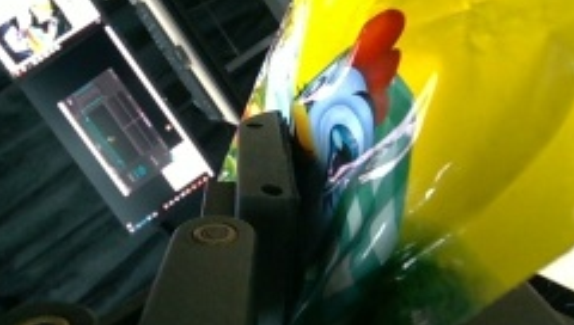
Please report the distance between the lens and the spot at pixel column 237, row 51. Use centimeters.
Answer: about 178.8 cm
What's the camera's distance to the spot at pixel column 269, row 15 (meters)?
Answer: about 1.877 m
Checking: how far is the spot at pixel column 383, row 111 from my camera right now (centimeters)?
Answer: about 7.8 cm
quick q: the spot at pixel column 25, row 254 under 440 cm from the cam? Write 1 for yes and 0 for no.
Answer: 1
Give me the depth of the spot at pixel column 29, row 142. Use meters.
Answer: about 2.185 m
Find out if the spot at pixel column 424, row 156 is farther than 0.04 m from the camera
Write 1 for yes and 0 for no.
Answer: 1
